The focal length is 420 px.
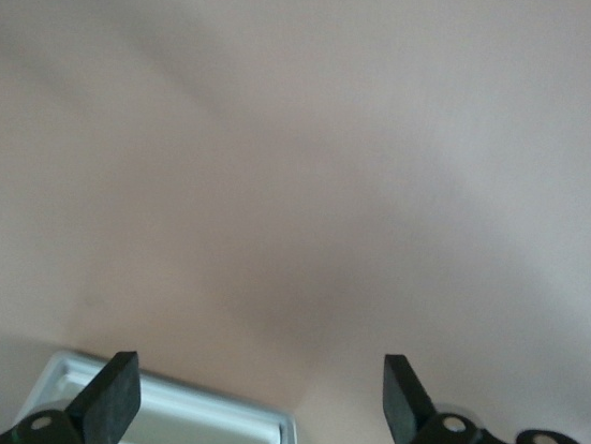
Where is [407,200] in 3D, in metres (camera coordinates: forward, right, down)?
(0.378, 0.101, -0.020)

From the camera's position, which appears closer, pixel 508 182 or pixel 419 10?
pixel 419 10

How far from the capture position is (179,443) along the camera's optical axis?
0.504 meters

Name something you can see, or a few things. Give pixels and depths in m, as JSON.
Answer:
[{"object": "white cabinet", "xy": [203, 426], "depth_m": 0.489}]

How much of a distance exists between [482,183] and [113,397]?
342mm

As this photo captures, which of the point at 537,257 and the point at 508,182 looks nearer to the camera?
the point at 508,182

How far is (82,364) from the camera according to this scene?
0.447 meters

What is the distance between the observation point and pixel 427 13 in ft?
1.001

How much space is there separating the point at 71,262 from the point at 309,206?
237 mm

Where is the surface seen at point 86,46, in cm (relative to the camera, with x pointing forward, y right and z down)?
(30.7, -15.7, -13.2)

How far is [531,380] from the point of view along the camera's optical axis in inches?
19.73

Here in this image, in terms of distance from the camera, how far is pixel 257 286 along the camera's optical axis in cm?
42.0

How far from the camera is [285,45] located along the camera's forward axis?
0.312 meters

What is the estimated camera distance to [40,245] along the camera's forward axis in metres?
0.388

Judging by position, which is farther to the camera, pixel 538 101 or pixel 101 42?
pixel 538 101

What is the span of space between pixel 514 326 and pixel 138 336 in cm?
41.0

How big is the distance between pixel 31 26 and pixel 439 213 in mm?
365

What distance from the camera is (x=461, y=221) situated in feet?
1.282
